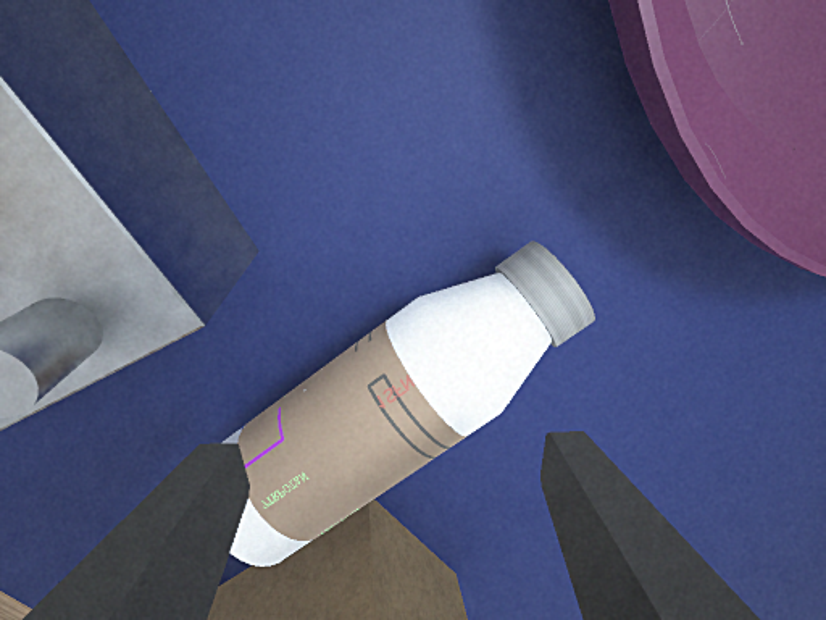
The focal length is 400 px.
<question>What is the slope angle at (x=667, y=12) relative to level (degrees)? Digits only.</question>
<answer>22</answer>
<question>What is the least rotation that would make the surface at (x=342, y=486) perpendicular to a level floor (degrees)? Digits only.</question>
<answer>89</answer>
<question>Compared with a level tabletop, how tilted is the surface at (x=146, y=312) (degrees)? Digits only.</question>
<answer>0</answer>
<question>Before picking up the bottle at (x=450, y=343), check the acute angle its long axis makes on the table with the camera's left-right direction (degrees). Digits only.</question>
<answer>36</answer>
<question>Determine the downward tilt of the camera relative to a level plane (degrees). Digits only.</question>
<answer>65</answer>
